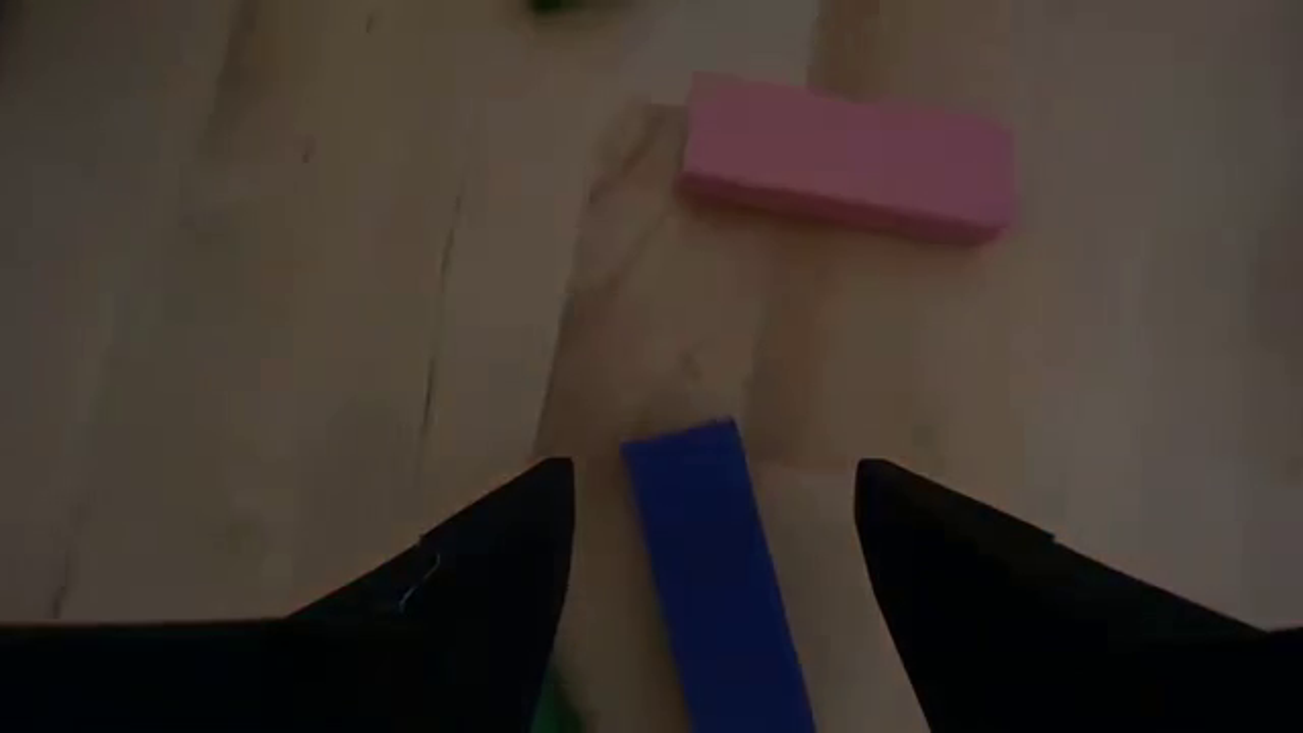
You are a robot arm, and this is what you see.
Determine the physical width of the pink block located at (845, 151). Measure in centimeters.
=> Approx. 2.7cm.
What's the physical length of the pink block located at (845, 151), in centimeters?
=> Approx. 7.5cm.
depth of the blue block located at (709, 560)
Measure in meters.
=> Approx. 0.135m.
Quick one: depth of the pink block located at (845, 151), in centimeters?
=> Approx. 14.8cm.
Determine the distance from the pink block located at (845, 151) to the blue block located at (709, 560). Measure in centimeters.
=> Approx. 9.5cm.
